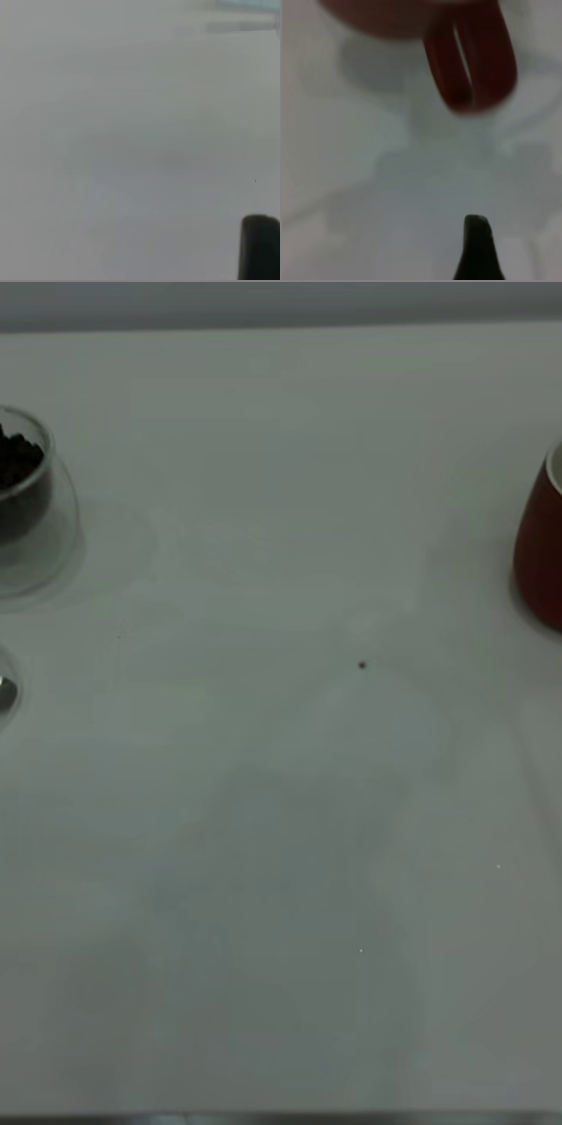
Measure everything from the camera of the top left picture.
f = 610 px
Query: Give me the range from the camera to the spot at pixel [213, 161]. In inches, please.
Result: 19
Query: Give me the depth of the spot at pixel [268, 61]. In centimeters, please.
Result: 53
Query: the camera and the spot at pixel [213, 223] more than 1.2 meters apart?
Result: no
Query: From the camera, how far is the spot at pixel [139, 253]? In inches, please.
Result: 18
